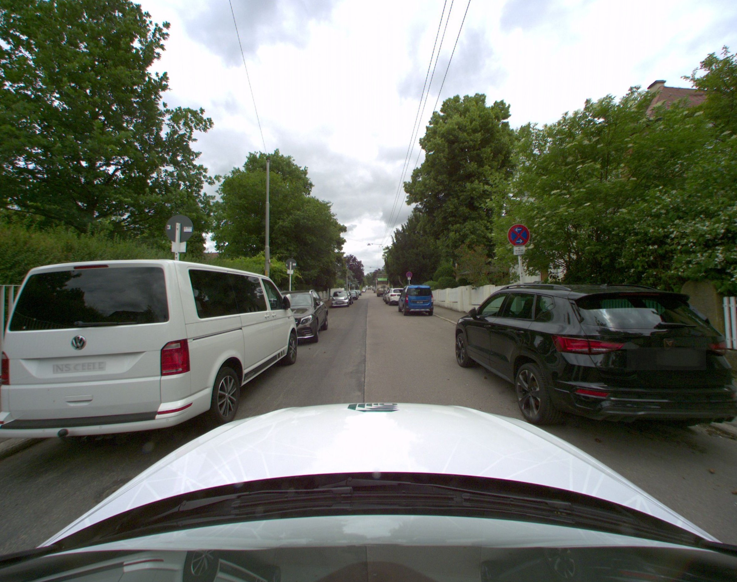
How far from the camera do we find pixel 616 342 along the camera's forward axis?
9.58 ft

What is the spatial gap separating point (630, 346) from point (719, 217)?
13.3 feet

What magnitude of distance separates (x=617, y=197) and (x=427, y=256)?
33.4 meters

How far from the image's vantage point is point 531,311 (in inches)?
149

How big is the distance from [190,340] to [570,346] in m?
3.84

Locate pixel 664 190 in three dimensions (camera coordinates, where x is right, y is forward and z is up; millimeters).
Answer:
(6438, 6594, 2169)

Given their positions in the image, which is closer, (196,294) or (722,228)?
(196,294)

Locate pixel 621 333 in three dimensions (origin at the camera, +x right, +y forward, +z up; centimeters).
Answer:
(238, 288, -40)

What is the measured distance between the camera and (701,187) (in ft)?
18.7

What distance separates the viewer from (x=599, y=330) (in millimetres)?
2953

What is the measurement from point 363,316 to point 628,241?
40.9ft

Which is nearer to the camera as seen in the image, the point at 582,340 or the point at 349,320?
the point at 582,340

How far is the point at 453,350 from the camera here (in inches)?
294

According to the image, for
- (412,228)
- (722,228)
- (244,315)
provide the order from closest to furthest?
(244,315) → (722,228) → (412,228)

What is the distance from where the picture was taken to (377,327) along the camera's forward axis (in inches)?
485

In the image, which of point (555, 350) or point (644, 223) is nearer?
point (555, 350)

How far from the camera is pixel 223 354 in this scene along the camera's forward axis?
11.6 feet

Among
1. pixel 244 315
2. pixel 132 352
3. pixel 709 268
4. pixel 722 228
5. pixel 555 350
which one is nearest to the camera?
pixel 132 352

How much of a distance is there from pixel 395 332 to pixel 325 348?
3516 mm

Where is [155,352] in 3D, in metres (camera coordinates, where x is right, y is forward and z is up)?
(-2.02, 2.87, -0.57)

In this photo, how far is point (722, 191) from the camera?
17.5 ft

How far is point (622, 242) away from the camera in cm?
676

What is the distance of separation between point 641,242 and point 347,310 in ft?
63.4
